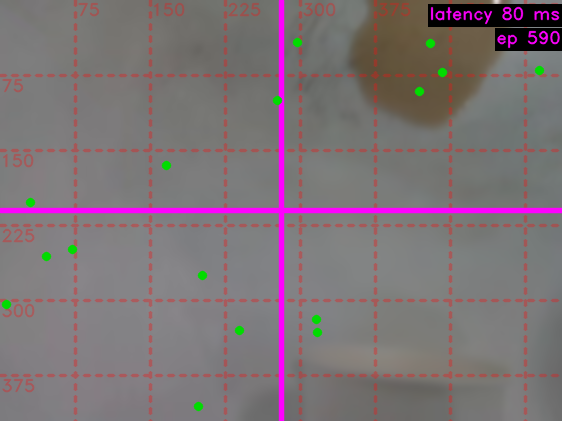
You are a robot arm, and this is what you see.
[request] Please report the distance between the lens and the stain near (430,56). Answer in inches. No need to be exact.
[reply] 11
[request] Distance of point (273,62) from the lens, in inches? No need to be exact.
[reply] 13
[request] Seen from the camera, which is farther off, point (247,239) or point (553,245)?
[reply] point (247,239)
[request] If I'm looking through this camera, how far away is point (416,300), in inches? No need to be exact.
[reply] 10
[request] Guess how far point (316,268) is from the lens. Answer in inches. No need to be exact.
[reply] 11
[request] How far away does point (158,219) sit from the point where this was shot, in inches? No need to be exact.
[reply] 13
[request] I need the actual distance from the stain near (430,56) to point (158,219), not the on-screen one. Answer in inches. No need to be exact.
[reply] 7
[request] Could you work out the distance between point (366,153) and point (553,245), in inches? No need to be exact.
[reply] 4
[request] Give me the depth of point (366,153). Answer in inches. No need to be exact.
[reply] 11
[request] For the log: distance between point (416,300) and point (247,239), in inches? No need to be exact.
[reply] 4
